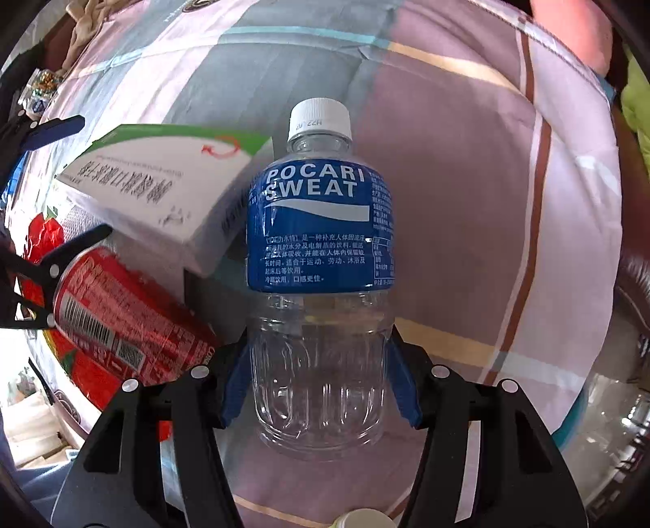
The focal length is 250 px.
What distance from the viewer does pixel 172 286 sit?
0.139m

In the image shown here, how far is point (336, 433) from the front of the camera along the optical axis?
0.274ft

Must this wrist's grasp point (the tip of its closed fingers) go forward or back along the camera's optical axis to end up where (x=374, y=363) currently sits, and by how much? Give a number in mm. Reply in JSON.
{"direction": "back", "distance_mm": 37}

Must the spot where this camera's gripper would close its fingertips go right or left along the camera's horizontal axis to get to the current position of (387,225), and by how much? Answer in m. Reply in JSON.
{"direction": "right", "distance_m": 0.025}

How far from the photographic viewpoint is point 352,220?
83 millimetres

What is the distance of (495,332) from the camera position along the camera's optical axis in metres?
0.129

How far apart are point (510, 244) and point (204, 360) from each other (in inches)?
7.50

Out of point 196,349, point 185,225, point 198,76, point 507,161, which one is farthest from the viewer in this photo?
point 198,76

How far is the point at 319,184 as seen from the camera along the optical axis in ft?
0.269

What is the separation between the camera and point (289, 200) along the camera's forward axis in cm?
8.2

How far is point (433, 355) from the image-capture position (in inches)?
5.22

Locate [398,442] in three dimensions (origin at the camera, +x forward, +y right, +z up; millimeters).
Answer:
(131, 53, -122)

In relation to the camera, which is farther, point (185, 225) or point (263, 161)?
point (263, 161)

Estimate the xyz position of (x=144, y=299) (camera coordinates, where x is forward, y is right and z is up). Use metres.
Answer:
(0.101, -0.087, -0.019)

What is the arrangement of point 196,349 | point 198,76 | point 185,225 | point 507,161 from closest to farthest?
point 185,225, point 196,349, point 507,161, point 198,76

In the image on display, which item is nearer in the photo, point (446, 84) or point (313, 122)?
point (313, 122)

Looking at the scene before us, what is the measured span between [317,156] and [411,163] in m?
0.080

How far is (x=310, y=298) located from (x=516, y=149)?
0.601 ft

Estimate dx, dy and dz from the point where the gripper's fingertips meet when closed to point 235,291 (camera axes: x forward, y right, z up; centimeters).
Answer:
(1.6, -5.3, 1.9)

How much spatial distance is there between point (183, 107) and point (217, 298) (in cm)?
15.7

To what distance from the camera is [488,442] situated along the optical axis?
5.0cm

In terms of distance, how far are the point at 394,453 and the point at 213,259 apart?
0.168 m

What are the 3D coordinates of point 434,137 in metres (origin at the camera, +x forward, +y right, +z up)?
(0.136, 0.074, 0.081)

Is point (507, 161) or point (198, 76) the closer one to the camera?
point (507, 161)

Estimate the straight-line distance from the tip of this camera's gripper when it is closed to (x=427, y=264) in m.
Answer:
0.070

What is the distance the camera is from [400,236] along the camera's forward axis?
0.451ft

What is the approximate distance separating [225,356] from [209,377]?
14mm
